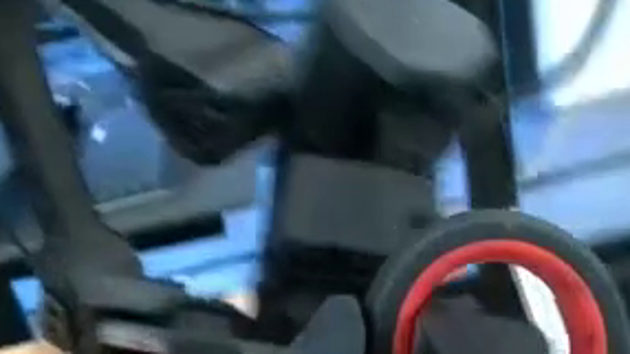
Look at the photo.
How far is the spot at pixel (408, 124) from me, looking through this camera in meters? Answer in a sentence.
The picture puts the spot at pixel (408, 124) at a depth of 0.291m.
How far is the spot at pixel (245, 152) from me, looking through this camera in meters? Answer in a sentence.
The picture puts the spot at pixel (245, 152) at a depth of 0.348m.
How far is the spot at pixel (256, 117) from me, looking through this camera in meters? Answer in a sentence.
The picture puts the spot at pixel (256, 117) at a depth of 0.335m.
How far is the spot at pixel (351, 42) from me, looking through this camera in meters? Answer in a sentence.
The picture puts the spot at pixel (351, 42) at a depth of 0.288m.
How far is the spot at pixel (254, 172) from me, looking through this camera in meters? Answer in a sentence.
The picture puts the spot at pixel (254, 172) at a depth of 0.949m.
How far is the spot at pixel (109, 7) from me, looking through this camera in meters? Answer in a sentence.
The picture puts the spot at pixel (109, 7) at a depth of 0.388m.
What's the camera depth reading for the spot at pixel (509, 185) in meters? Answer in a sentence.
The spot at pixel (509, 185) sits 0.598m from the camera.
